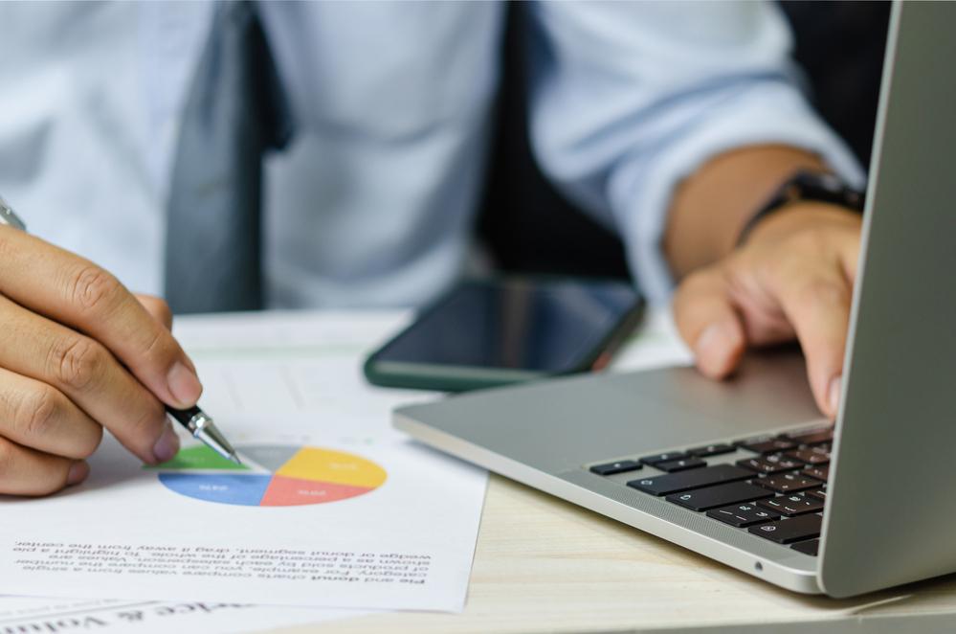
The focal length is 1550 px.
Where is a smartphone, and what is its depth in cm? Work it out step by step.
Pixel: (508, 333)
Edge pixels: (365, 364), (642, 306)
Apparent size = √((642 − 365)² + (364 − 306)²) = 283 px
True size ≈ 13.2 cm
Distance = focal length × true size / apparent size = 1550 × 13.2 / 283 = 72.3 cm
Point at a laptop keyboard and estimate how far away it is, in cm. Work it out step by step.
Pixel: (744, 483)
Edge pixels: (589, 469), (825, 490)
Apparent size = √((825 − 589)² + (490 − 469)²) = 237 px
True size ≈ 7.5 cm
Distance = focal length × true size / apparent size = 1550 × 7.5 / 237 = 49.1 cm
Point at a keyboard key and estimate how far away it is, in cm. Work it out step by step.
Pixel: (690, 480)
Edge pixels: (628, 486), (752, 471)
Apparent size = √((752 − 628)² + (486 − 471)²) = 125 px
True size ≈ 4.0 cm
Distance = focal length × true size / apparent size = 1550 × 4.0 / 125 = 49.6 cm
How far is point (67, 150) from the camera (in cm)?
84.6
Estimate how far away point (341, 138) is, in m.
0.948
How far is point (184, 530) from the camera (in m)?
0.484
